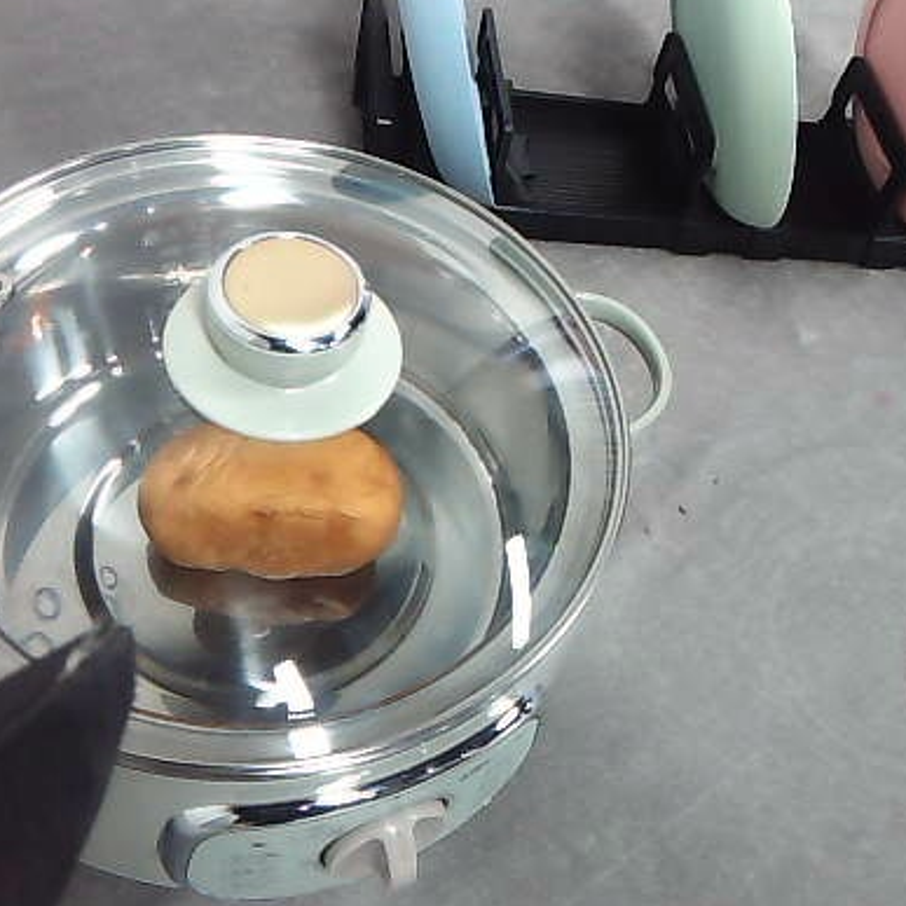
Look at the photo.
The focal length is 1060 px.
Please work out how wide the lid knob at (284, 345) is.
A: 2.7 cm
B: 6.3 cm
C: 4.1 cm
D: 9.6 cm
B: 6.3 cm
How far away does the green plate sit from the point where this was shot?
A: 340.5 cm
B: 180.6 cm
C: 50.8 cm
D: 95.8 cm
C: 50.8 cm
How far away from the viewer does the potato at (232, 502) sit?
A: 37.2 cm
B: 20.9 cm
A: 37.2 cm
